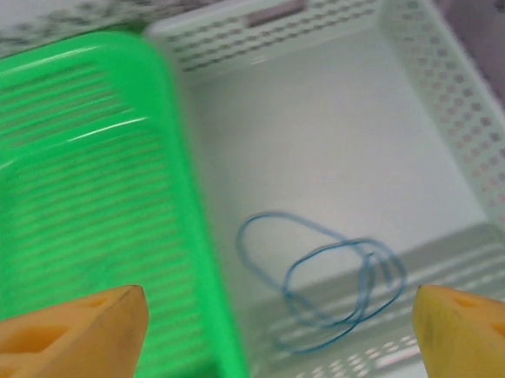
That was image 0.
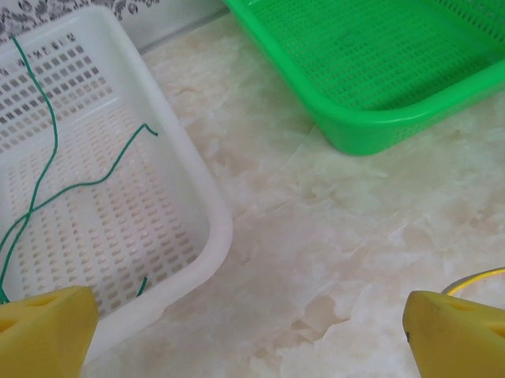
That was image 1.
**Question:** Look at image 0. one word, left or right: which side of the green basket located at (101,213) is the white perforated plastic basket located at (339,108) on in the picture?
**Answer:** right

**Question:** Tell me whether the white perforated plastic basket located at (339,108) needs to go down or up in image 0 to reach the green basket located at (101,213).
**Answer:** down

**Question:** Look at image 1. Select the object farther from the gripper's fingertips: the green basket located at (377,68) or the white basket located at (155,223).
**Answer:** green basket

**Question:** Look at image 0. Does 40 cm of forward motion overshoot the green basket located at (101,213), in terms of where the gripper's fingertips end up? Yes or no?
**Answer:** Yes

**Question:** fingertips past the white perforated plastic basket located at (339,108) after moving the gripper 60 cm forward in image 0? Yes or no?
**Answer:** Yes

